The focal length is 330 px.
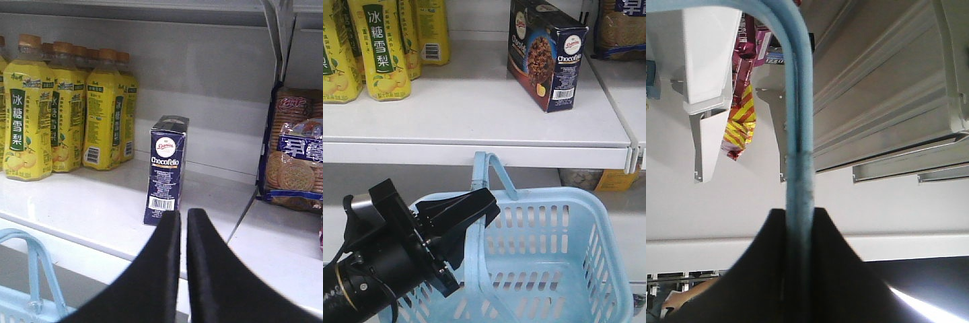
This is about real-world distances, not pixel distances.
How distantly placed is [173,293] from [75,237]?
0.326 meters

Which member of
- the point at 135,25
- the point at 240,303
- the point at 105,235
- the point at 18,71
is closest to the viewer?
the point at 240,303

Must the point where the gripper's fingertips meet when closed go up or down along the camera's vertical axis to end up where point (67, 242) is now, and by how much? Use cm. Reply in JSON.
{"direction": "down", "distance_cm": 6.2}

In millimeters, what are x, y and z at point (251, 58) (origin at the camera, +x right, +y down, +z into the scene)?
(161, -183, 579)

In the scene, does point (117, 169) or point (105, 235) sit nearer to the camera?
point (105, 235)

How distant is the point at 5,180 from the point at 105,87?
0.701 ft

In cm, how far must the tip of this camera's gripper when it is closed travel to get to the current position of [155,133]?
26.9

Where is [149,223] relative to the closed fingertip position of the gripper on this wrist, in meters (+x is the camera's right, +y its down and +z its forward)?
(-0.023, 0.050, 0.291)

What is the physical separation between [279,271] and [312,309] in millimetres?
54

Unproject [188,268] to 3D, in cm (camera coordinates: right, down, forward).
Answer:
(0.8, 3.2, 10.1)

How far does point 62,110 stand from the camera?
550mm

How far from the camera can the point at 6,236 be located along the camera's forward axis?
13.36 inches

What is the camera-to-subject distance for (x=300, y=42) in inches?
21.15

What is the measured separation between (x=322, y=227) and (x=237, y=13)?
0.309 meters

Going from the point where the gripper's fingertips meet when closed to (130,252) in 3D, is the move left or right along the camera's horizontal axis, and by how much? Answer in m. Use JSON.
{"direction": "left", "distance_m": 0.039}

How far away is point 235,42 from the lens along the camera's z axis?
585 mm

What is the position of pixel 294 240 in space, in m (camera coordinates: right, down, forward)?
(0.160, 0.096, 0.397)

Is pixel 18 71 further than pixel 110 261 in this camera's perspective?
Yes

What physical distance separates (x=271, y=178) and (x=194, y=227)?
44.4cm

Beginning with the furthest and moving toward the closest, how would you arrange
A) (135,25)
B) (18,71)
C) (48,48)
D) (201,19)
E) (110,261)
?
(135,25)
(48,48)
(201,19)
(18,71)
(110,261)

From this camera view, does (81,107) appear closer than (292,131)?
No

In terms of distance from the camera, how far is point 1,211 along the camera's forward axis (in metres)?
0.423

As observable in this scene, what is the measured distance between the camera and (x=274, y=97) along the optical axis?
0.539m

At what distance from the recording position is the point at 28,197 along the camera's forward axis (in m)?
0.467

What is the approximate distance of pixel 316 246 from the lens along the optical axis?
38.5cm

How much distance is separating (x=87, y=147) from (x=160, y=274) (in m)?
0.551

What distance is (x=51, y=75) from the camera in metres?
0.514
